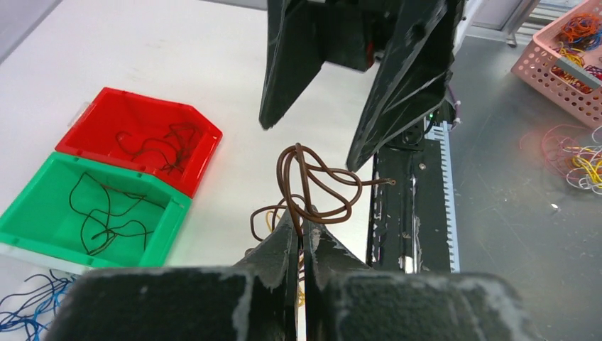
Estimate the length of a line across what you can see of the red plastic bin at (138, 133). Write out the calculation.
True size ≈ 18.3 cm
Edges: (83, 114), (209, 158)
Size in the image = sqrt((209 - 83)^2 + (158 - 114)^2) = 133 px
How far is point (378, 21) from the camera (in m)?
0.201
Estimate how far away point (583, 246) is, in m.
0.468
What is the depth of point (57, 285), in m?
0.381
